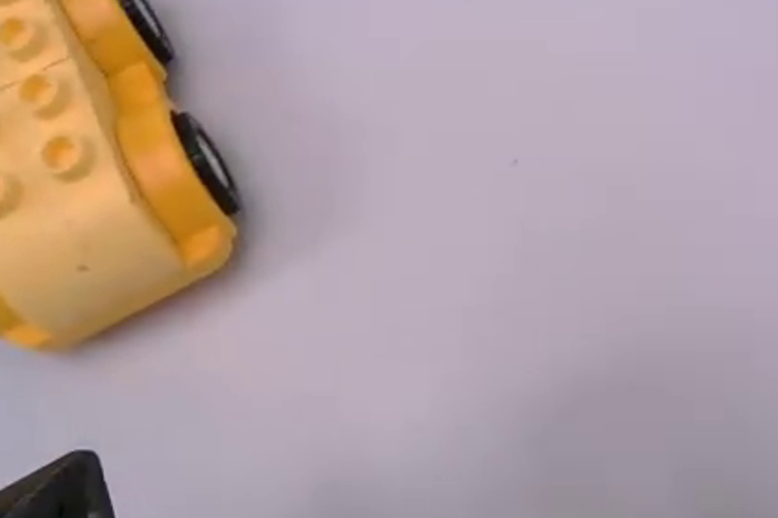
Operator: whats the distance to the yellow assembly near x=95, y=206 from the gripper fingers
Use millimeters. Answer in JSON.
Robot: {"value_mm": 96}
